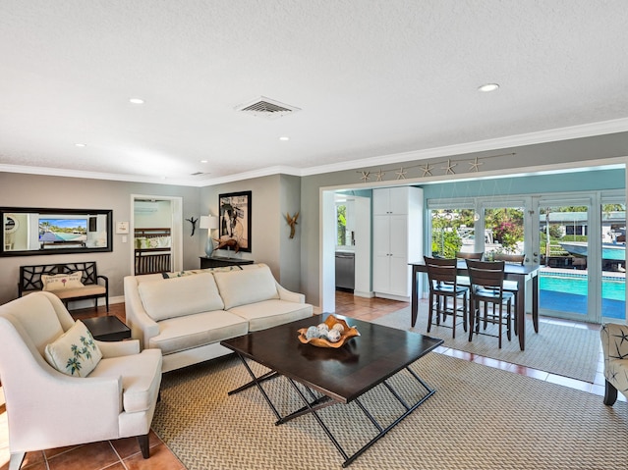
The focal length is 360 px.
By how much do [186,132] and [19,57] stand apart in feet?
5.44

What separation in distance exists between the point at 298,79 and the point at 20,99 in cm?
210

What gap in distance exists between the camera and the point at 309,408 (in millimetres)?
2363

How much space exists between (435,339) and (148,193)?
5904mm

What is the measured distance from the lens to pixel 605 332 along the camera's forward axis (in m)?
2.72

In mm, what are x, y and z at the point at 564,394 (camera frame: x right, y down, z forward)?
(2063, 1319, 2939)

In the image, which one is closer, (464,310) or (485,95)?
(485,95)

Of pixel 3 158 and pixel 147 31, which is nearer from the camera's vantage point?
pixel 147 31

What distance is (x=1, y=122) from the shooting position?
322 cm

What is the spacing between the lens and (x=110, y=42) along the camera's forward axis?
72.9 inches

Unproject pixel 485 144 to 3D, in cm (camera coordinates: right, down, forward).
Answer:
(189, -99, 392)

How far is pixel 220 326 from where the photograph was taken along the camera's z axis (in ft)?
11.2

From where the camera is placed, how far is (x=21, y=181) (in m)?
5.56

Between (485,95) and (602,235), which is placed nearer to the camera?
(485,95)

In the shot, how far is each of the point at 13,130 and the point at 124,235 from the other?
10.6ft

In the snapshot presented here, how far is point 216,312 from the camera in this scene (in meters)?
3.85

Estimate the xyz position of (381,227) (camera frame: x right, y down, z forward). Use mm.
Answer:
(1281, -149, 6744)

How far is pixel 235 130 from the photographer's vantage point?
3523 millimetres

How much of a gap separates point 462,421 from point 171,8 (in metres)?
3.04

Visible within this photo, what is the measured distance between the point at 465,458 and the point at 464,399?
780 millimetres

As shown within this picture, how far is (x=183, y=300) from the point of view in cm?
374

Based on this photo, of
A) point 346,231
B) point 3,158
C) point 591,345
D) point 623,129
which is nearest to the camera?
point 623,129

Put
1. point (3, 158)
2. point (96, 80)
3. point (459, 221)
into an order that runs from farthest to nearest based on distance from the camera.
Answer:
point (459, 221) > point (3, 158) > point (96, 80)
